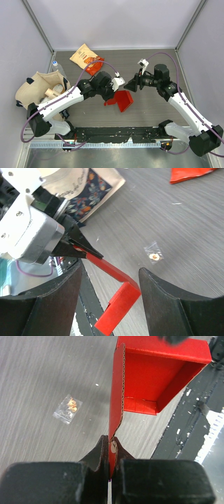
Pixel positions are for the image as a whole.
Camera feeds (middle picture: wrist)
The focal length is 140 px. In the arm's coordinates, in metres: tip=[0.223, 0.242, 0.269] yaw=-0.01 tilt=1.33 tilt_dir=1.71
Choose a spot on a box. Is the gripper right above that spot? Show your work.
Box: at (120, 302)
Where the gripper would land: (132, 279)
Gap right in the picture ≈ -0.017 m
Gap up in the picture ≈ -0.032 m
Picture right, in the arm's axes = (cos(yaw), sin(yaw)) = (cos(-0.01), sin(-0.01)) = (1.000, -0.010)
Picture up, in the arm's axes = (-sin(yaw), cos(yaw)) = (0.010, 1.000)
Move = gap right · picture right + gap up · picture up = -0.017 · (1.000, -0.010) + (-0.032) · (0.010, 1.000) = (-0.017, -0.032) m
New position = tip + move = (0.223, 0.242) + (-0.017, -0.032) = (0.206, 0.210) m
Length of the move = √((-0.017)² + (-0.032)²) = 0.036 m
Lined up (within 0.02 m)? 0.036 ≥ 0.02, so no
